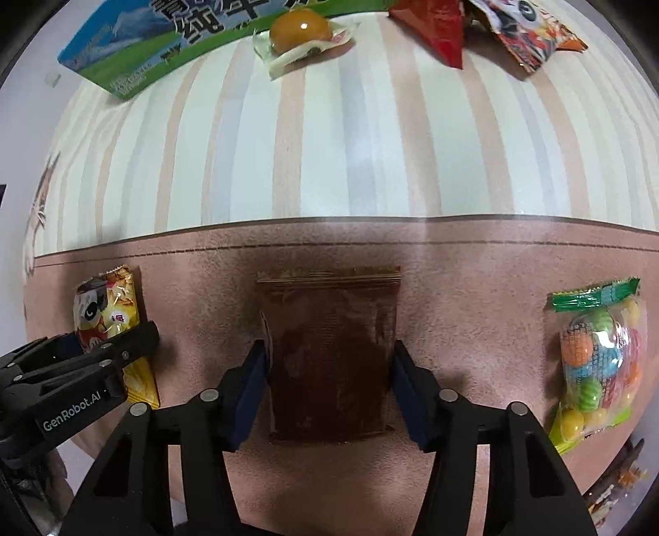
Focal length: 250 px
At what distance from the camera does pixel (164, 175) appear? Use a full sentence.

Pixel (164, 175) is at a depth of 12.7 centimeters.

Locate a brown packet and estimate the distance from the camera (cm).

(329, 354), 10.4 centimeters

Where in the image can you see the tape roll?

I can't see the tape roll here.

